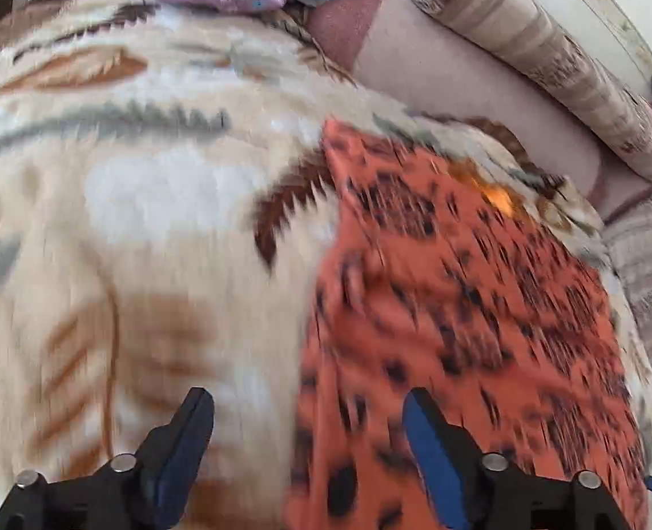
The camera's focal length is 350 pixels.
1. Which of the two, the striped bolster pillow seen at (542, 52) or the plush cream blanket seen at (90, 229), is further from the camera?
The striped bolster pillow lies farther out.
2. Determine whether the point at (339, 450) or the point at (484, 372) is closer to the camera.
The point at (339, 450).
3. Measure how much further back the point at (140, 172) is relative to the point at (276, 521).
That's about 3 in.
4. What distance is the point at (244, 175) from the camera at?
Maybe 9 in.
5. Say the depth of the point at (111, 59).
10 in, roughly.
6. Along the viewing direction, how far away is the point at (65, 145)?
Depth: 7 in.
